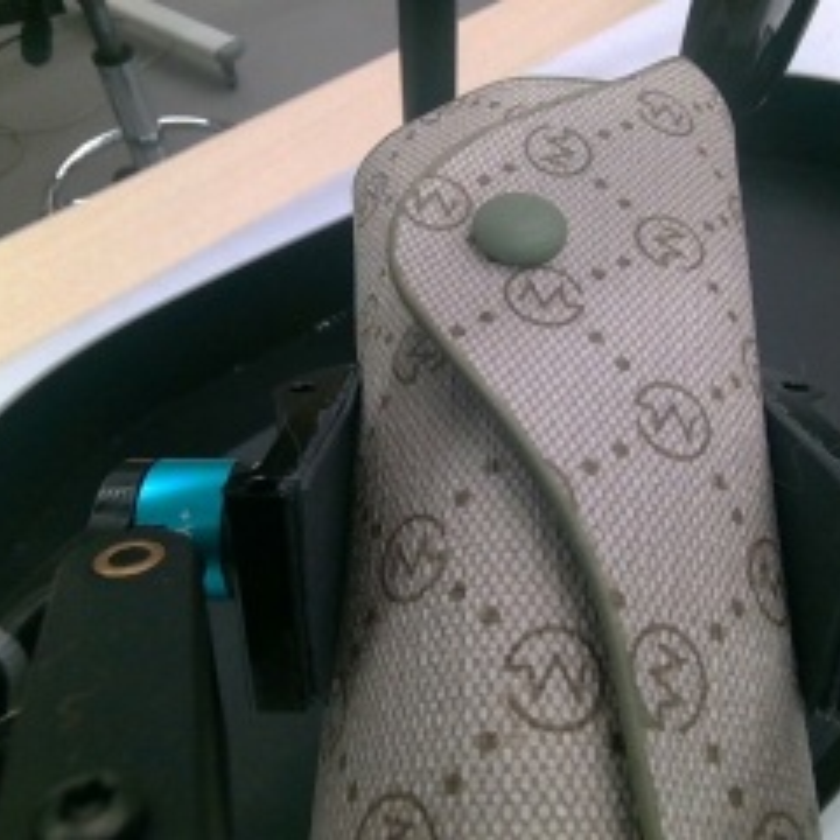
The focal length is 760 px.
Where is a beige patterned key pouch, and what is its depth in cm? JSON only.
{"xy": [568, 705], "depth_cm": 7.4}
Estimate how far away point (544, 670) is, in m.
0.07
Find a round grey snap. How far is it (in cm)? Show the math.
Location: (519, 229)
Opposite edges: (474, 229), (565, 229)
Size in pixels = 565 - 474 = 91 px
True size: about 1.1 cm
Distance from the camera = focal length * true size / size in pixels = 760 * 1.1 / 91 = 9.2 cm
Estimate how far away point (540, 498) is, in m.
0.08
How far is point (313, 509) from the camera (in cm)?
8.1
